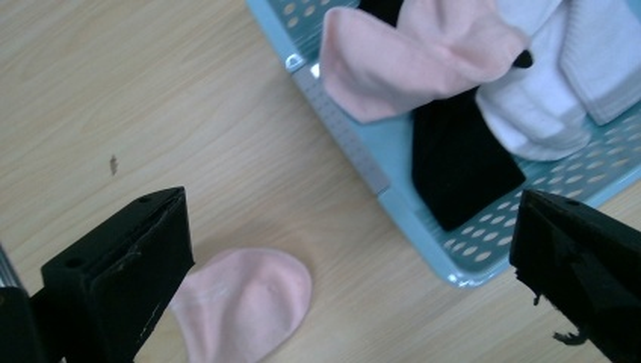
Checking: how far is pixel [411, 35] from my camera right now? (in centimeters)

Around 23.0cm.

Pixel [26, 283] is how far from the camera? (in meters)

Around 0.261m.

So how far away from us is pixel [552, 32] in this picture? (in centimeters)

Around 24.5cm.

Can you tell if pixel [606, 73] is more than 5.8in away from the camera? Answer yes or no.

Yes.

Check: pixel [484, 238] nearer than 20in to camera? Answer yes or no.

Yes.

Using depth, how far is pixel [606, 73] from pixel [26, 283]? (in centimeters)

Around 47.1cm.

